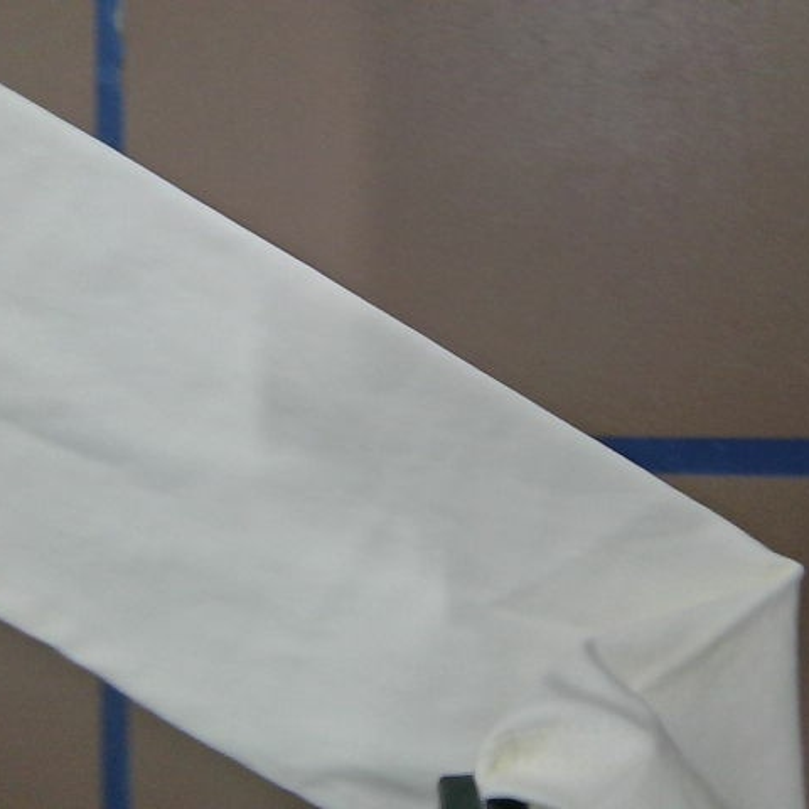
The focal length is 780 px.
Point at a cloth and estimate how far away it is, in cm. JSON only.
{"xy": [155, 445], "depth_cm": 23.6}
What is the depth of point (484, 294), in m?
0.220
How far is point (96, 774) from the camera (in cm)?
24.3
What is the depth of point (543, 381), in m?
0.216
